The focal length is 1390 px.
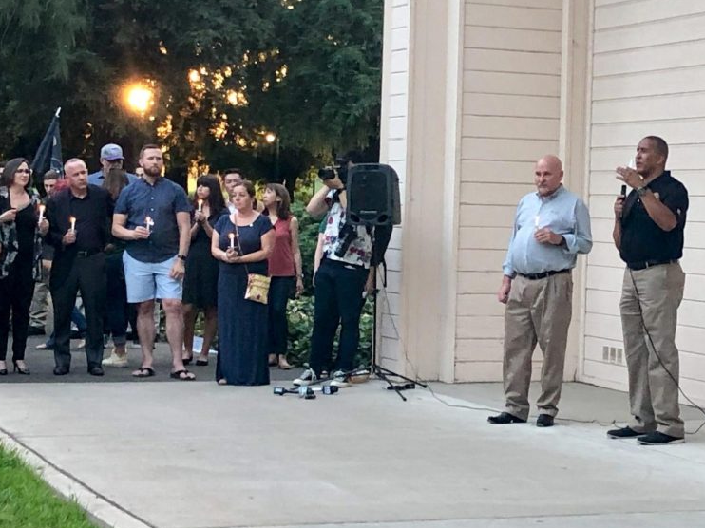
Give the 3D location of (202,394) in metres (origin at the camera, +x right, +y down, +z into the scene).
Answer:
(-1.16, 1.01, 10.82)

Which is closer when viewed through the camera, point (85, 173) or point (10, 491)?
point (10, 491)

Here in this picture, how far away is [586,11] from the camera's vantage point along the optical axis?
1184cm

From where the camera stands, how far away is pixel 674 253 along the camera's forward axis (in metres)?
8.80

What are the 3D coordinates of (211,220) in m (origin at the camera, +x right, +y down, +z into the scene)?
(-1.29, -0.39, 12.72)

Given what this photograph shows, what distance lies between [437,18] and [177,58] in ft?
51.2

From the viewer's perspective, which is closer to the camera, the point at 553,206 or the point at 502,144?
the point at 553,206

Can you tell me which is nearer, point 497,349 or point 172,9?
point 497,349

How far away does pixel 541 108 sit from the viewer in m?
11.8

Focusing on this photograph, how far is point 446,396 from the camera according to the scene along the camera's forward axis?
36.1 feet

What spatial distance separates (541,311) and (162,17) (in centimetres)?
1779

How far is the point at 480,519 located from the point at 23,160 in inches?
277

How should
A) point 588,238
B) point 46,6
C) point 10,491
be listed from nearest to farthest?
1. point 10,491
2. point 588,238
3. point 46,6

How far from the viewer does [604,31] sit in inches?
460

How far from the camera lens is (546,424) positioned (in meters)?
9.53

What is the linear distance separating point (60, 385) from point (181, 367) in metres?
1.08

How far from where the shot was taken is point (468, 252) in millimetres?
11654

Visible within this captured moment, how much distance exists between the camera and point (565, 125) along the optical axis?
11794 mm

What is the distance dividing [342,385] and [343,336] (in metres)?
0.45

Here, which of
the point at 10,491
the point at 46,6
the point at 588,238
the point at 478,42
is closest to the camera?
the point at 10,491

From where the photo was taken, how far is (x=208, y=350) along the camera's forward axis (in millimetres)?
13114

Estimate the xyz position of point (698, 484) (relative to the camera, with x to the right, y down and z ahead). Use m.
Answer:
(1.90, 1.21, 7.62)

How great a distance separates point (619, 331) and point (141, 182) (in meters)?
4.19
